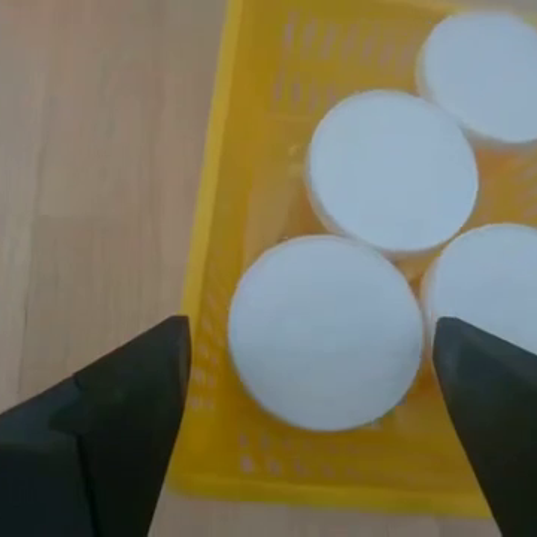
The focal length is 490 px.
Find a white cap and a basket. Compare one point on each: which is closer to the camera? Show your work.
White cap: at (325, 319), depth: about 10.9 cm
Basket: at (312, 51), depth: about 17.0 cm
Comparison: 10.9 < 17.0
Closer: white cap
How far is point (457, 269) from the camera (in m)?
0.117
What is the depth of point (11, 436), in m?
0.059
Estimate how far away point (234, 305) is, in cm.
11.0
